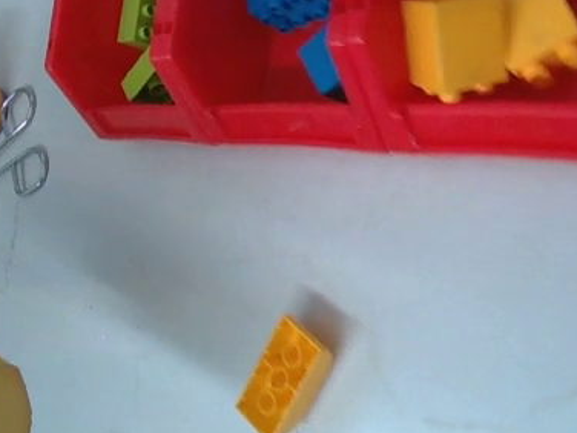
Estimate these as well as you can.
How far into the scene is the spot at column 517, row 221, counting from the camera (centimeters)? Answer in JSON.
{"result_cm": 27.6}
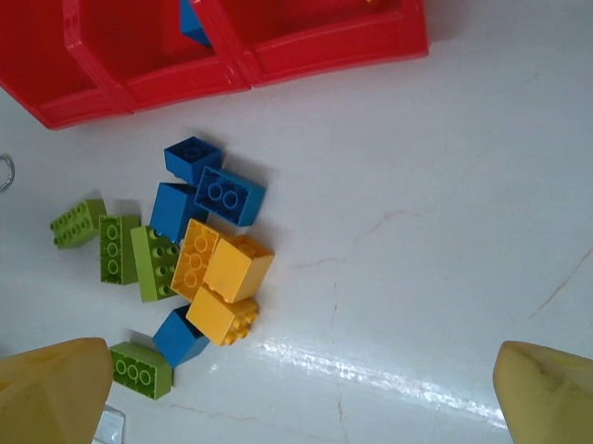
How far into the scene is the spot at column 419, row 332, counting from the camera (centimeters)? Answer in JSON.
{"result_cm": 25.3}
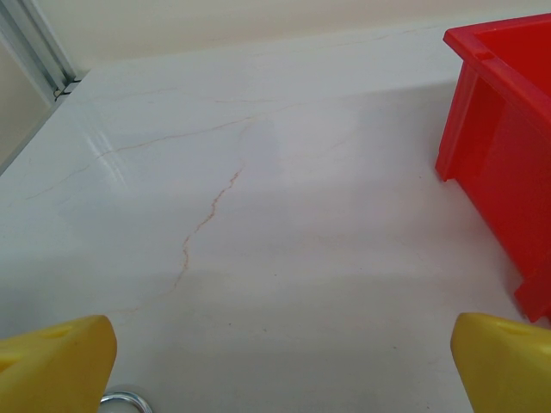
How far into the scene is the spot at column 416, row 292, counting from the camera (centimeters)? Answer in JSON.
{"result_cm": 16.7}
